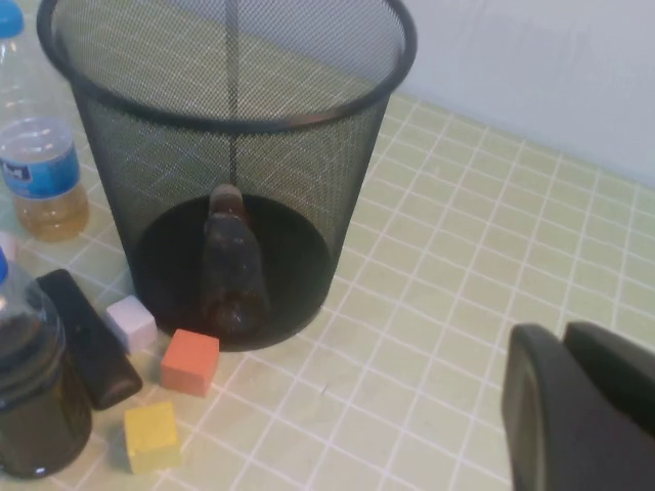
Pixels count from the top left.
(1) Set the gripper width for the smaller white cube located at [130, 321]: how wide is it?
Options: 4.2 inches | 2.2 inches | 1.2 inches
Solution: 1.2 inches
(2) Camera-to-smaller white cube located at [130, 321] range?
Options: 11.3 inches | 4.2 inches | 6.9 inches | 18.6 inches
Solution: 18.6 inches
